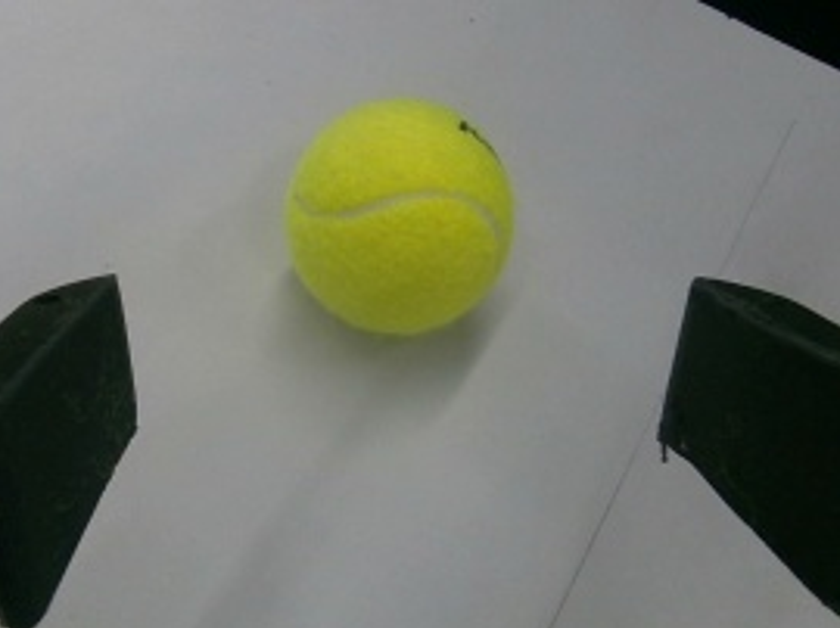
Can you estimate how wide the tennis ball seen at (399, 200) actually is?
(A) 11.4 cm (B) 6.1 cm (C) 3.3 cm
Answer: (B)
